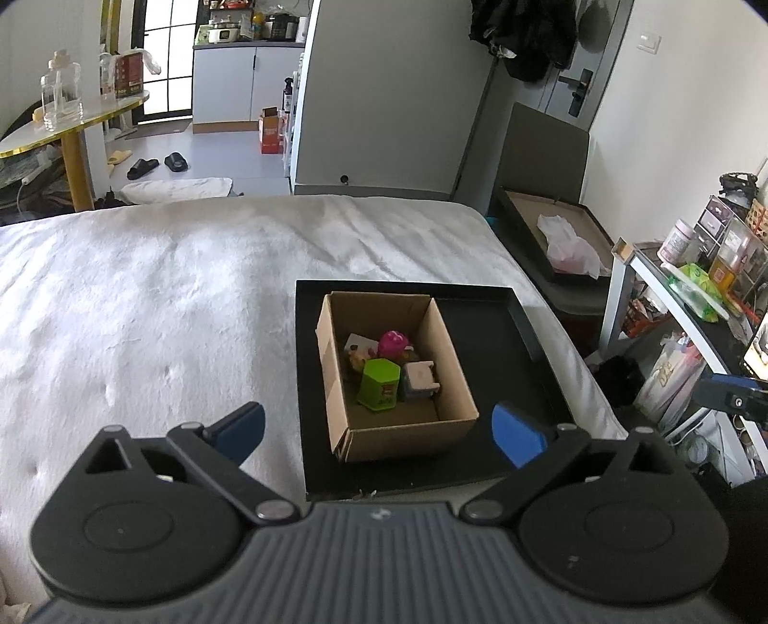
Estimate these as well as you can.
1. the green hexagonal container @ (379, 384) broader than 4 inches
Nope.
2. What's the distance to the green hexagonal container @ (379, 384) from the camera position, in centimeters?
43.1
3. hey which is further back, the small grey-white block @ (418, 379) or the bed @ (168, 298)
bed
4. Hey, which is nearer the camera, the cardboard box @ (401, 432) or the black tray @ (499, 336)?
cardboard box
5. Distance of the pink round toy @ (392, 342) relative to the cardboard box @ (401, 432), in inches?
5.5
